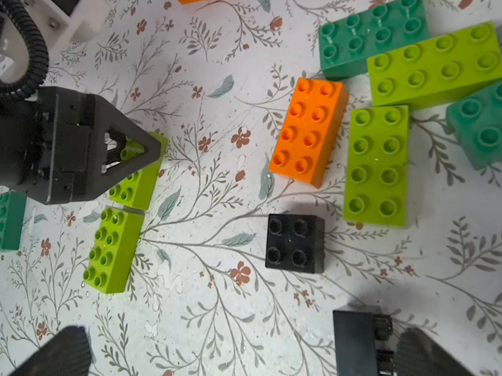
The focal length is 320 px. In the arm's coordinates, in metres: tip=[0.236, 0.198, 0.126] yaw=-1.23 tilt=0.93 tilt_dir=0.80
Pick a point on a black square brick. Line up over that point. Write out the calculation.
Black square brick: pixel (358, 349)
Where the gripper would land: (330, 324)
Offset right in the picture ≈ 0.012 m
Offset up in the picture ≈ -0.010 m
Picture right, in the arm's axes = (cos(yaw), sin(yaw)) = (cos(-1.23), sin(-1.23)) = (0.334, -0.942)
Picture up, in the arm's axes = (-sin(yaw), cos(yaw)) = (0.942, 0.334)
Move = offset right * picture right + offset up * picture up = 0.012 * (0.334, -0.942) + (-0.010) * (0.942, 0.334) = (-0.005, -0.015) m
Target = tip + move = (0.236, 0.198) + (-0.005, -0.015) = (0.231, 0.183) m
Length of the move = sqrt((-0.005)^2 + (-0.015)^2) = 0.016 m
Lined up already (within 0.02 m)? 0.016 < 0.02, so yes
